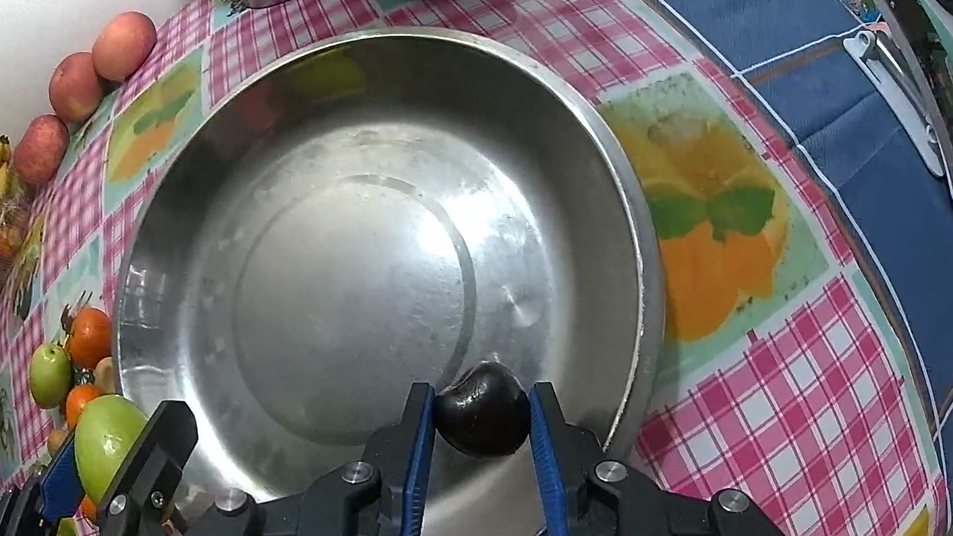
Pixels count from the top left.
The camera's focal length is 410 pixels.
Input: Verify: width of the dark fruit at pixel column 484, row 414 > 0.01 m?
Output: Yes
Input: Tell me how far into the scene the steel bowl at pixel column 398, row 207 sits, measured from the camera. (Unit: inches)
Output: 6.7
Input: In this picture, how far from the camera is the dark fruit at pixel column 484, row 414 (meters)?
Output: 0.109
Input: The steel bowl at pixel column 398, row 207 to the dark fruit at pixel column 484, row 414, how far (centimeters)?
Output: 9.8
